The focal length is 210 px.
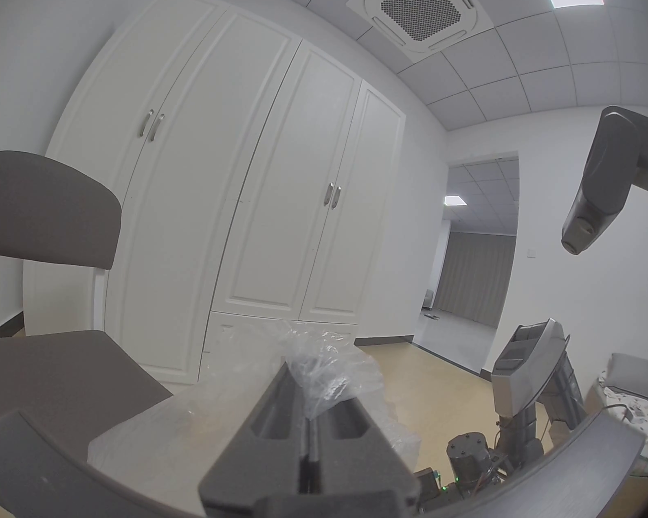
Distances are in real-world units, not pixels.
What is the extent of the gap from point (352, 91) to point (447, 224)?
18.286 feet

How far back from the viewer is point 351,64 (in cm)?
151.4

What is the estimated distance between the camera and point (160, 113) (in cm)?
51.9

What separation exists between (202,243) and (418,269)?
2285 mm

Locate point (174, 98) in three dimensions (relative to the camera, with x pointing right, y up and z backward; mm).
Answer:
(-538, 588, -531)

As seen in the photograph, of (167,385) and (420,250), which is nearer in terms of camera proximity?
(167,385)

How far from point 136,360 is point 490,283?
640.6 cm

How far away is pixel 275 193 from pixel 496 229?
21.643ft

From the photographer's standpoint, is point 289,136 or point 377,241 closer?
point 289,136

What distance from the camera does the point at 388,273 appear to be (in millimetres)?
2088

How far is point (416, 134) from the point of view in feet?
6.80

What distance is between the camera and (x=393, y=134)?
1.12 metres

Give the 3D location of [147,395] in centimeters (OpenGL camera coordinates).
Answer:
(-31.0, -25.3, -26.3)

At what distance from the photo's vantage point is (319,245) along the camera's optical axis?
0.97m

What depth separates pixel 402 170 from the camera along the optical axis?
78.35 inches

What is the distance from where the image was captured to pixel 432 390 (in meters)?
1.39

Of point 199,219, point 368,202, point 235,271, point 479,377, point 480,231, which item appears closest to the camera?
point 199,219

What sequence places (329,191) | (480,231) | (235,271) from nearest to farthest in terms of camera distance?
1. (235,271)
2. (329,191)
3. (480,231)

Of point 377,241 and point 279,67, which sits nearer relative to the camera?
point 279,67

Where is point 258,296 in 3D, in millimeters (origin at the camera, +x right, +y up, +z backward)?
(-269, -159, -847)

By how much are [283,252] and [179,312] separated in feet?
1.58

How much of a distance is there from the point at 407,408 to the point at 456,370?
1128mm

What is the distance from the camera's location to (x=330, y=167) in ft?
3.06
